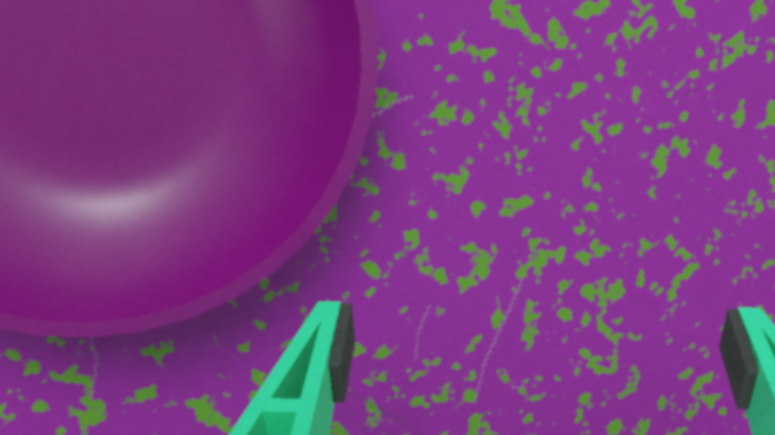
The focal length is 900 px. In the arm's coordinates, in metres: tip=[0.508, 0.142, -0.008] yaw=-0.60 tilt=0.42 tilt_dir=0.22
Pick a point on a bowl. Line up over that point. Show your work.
Bowl: at (139, 65)
Going straight down, the gripper lands at: (452, 222)
Gap right in the picture ~ -0.063 m
Gap up in the picture ~ 0.038 m
Picture right, in the arm's axes = (cos(yaw), sin(yaw)) = (cos(-0.60), sin(-0.60)) = (0.825, -0.565)
Picture up, in the arm's axes = (-sin(yaw), cos(yaw)) = (0.565, 0.825)
Move = gap right * picture right + gap up * picture up = -0.063 * (0.825, -0.565) + 0.038 * (0.565, 0.825) = (-0.031, 0.067) m
Target = tip + move = (0.508, 0.142) + (-0.031, 0.067) = (0.477, 0.209) m
Distance to move = sqrt((-0.031)**2 + 0.067**2) = 0.074 m
Already lined up (within 0.02 m)? 0.074 >= 0.02, so no
